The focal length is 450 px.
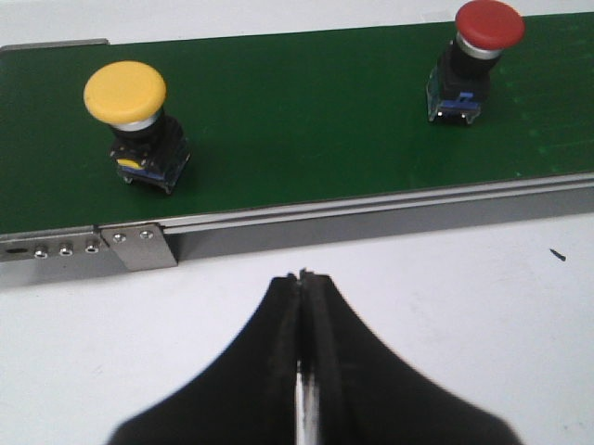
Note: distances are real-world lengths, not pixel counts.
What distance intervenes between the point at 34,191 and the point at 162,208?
0.256 ft

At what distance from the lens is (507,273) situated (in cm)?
34.0

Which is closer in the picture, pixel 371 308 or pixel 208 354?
pixel 208 354

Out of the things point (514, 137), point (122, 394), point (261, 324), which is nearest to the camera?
point (261, 324)

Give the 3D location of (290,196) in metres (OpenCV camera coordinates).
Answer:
(-0.005, -0.004, 0.283)

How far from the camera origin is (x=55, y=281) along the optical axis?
32.1 centimetres

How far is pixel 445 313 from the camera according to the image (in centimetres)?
32.3

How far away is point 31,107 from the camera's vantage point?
0.307m

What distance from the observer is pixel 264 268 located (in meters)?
0.334

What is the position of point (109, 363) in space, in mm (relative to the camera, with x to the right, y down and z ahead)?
(-121, 105, 297)

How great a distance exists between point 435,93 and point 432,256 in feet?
0.399

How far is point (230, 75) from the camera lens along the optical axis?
1.073 ft

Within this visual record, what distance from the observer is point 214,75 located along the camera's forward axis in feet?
1.071

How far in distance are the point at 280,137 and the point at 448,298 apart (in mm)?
166

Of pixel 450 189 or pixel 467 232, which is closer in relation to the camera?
pixel 450 189

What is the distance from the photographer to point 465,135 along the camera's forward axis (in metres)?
0.309

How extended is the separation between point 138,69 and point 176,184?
7.7cm

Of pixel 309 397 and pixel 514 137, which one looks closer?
pixel 309 397

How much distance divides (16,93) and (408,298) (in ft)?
1.007

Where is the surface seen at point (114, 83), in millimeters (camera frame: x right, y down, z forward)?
(-90, -58, 226)

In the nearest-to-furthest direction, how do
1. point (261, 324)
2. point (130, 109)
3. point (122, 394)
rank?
1. point (261, 324)
2. point (130, 109)
3. point (122, 394)

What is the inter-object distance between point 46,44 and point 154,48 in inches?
3.01

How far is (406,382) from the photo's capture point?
0.227 ft
